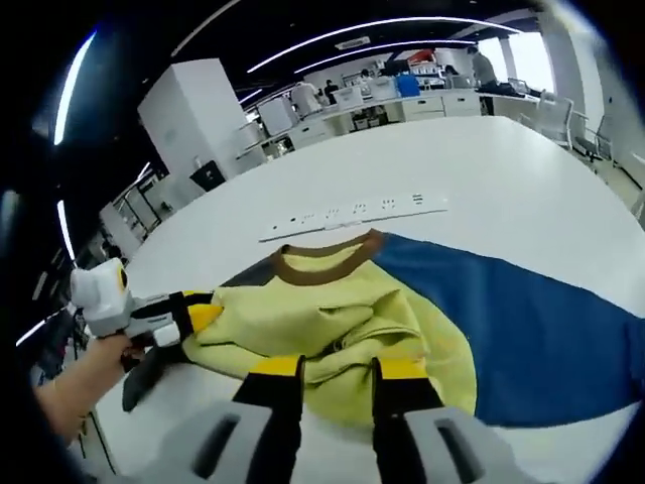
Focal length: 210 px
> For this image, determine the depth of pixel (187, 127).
71 inches
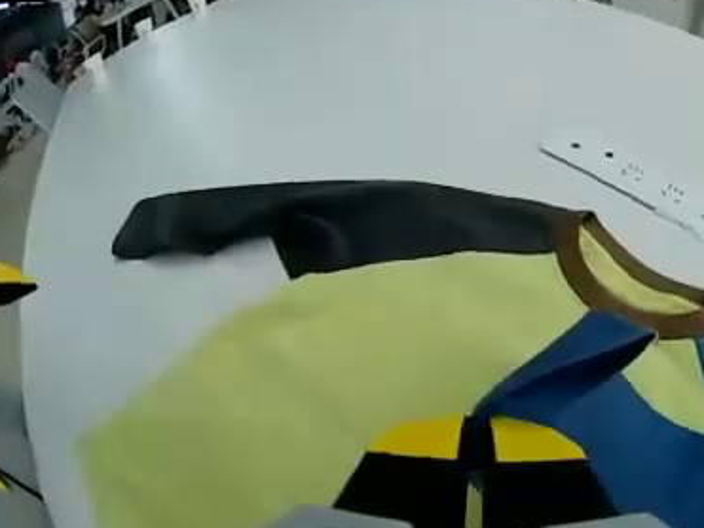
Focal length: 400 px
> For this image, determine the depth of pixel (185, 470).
9 inches
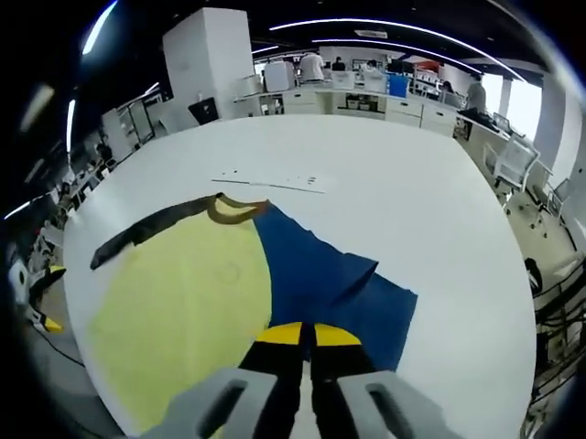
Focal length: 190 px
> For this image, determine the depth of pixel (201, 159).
22 inches
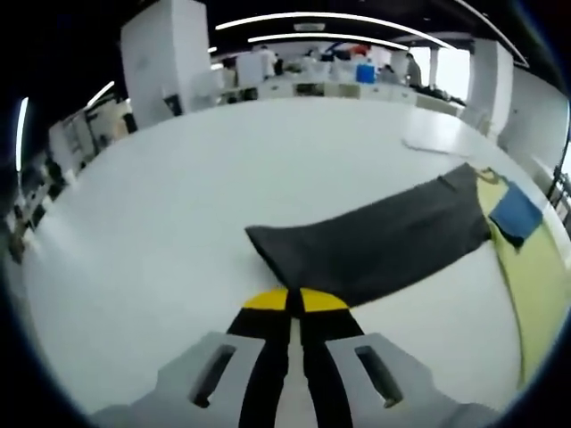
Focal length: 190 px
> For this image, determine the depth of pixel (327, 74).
69 inches
